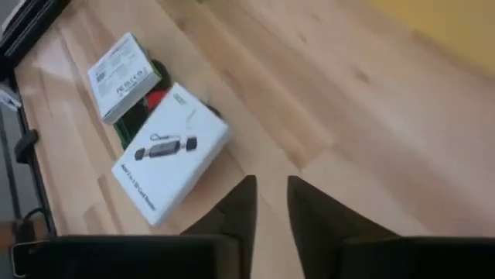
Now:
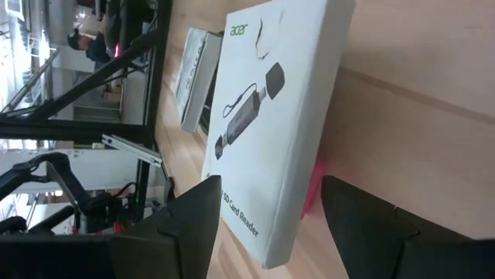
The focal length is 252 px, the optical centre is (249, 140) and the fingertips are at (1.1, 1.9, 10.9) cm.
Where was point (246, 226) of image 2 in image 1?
[147, 204]
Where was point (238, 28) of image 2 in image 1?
[180, 99]
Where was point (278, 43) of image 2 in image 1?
[200, 128]
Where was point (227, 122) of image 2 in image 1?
[152, 144]
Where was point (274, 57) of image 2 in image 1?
[195, 133]
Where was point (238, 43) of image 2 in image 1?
[176, 107]
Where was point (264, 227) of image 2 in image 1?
[160, 207]
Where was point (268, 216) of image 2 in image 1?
[164, 203]
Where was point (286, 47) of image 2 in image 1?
[203, 133]
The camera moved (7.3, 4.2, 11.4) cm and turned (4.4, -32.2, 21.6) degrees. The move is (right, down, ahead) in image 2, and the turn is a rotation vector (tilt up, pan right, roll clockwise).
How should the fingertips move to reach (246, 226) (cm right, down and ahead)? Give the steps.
In image 1: (147, 204)
Lens distortion: small
Corrected for the turn = (147, 204) rotated by (-4.4, 32.2, -21.6) degrees = (324, 229)
Shift in x = 324 − 246 = 78 px
Pixels from centre = 324 − 249 = 75 px
Depth = (focal length × move right − pixels from centre × move ahead) ÷ shift = (252 × 7.3 − 75 × 11.4) ÷ 78 = (1839.6 − 855) ÷ 78 = 984.6 ÷ 78 = 12.6 cm
Right of the camera = (x − centre x) × depth ÷ focal length = (246 − 249) × 12.6 ÷ 252 = -0.1 cm
Down from the camera = (y − centre y) × depth ÷ focal length = (226 − 140) × 12.6 ÷ 252 = 4.3 cm
Offset = (right, down, depth) − fingertips = (-0.1, 4.3, 12.6) − (1.1, 1.9, 10.9) = (-1.2, 2.4, 1.7) cm
Is that point where the fingertips would close? no
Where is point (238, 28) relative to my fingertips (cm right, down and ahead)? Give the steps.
In image 1: (180, 99)
Lens distortion: small
Corrected for the turn = (180, 99) rotated by (-4.4, 32.2, -21.6) degrees = (315, 120)
Shift in y = 120 − 28 = 92 px
Pixels from centre = 120 − 140 = -20 px
Depth = (focal length × move down − pixels from centre × move ahead) ÷ shift = (252 × 4.2 − (-20) × 11.4) ÷ 92 = (1058.4 − (-228)) ÷ 92 = 1286.4 ÷ 92 = 14.0 cm
Right of the camera = (x − centre x) × depth ÷ focal length = (238 − 249) × 14.0 ÷ 252 = -0.6 cm
Down from the camera = (y − centre y) × depth ÷ focal length = (28 − 140) × 14.0 ÷ 252 = -6.2 cm
Offset = (right, down, depth) − fingertips = (-0.6, -6.2, 14.0) − (1.1, 1.9, 10.9) = (-1.7, -8.1, 3.1) cm
Is that point where the fingertips would close? no
